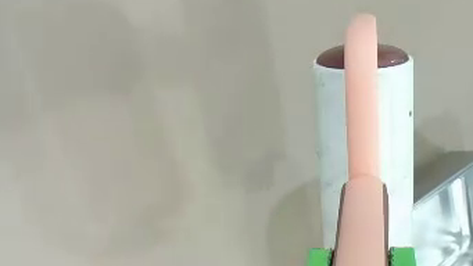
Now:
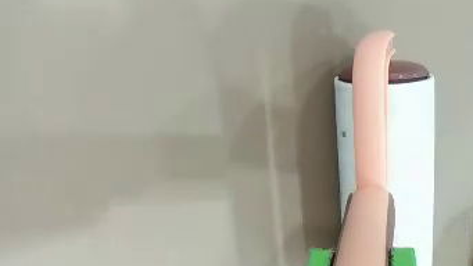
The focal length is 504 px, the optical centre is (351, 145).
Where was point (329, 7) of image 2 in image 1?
[63, 16]
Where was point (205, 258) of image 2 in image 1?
out of view
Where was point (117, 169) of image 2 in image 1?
out of view
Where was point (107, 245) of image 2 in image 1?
out of view
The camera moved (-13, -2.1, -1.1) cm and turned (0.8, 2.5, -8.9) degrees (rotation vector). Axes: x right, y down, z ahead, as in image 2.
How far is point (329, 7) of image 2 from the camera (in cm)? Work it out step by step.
Match in image 1: (63, 16)
Lens distortion: too large to triangulate
Estimated depth ≈ 22.2 cm
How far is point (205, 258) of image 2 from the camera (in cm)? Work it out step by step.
Match in image 1: out of view, so can't triangulate
Estimated depth ≈ 19.7 cm
